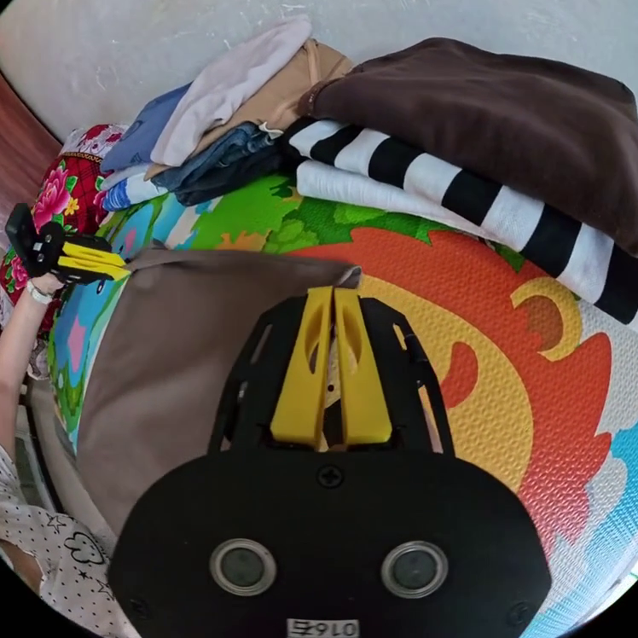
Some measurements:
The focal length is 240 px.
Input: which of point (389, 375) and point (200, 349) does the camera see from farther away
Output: point (200, 349)
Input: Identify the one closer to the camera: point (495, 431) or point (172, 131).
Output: point (495, 431)
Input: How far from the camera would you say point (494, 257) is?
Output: roughly 8.1 inches
